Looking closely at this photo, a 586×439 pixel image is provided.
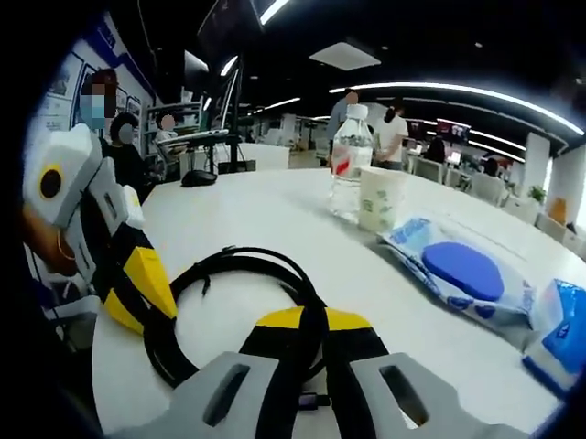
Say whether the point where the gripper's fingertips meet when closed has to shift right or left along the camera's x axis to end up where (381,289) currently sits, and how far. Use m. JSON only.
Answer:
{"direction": "right", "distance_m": 0.053}

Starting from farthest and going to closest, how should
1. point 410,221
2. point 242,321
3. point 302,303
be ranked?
point 410,221
point 302,303
point 242,321

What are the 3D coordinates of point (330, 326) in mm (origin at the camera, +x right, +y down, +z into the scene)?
(10, 51, 85)

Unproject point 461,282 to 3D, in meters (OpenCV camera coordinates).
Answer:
(0.154, 0.061, 0.149)

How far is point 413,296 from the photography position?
155mm

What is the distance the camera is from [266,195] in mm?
366

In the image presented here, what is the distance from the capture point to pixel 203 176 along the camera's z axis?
406mm

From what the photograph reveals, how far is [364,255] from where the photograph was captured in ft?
0.698

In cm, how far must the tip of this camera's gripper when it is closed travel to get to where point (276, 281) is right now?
5.5

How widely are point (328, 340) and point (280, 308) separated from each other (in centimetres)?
7.0

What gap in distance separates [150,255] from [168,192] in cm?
33.8

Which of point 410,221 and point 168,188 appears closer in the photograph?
point 410,221

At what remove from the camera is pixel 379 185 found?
233 mm

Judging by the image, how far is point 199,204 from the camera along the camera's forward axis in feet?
0.972

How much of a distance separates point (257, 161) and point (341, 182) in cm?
196.0

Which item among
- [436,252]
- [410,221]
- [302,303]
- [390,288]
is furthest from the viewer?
[410,221]

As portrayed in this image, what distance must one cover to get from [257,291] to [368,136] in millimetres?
255

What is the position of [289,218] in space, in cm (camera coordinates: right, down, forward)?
(-3.1, -0.7, 28.3)

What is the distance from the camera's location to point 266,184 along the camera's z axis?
0.438m

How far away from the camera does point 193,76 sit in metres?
0.982

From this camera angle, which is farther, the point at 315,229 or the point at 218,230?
the point at 315,229

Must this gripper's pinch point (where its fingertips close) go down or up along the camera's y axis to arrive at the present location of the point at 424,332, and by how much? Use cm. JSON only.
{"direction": "down", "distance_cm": 3.2}

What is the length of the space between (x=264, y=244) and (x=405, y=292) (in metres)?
0.156

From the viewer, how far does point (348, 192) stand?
291 mm

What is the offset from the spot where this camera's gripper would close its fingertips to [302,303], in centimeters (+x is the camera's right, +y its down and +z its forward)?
(-1.8, 0.7, 1.3)

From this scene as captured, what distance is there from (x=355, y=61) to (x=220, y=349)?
14.644ft
